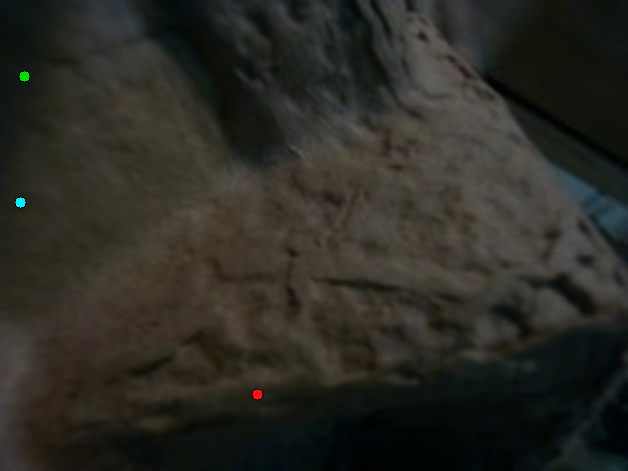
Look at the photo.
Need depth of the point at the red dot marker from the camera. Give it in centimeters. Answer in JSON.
{"answer_cm": 7.1}
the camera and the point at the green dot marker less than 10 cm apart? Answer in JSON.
{"answer": true}
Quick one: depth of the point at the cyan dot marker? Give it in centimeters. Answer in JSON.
{"answer_cm": 7.8}
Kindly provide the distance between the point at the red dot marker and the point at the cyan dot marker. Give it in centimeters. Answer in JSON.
{"answer_cm": 5.9}
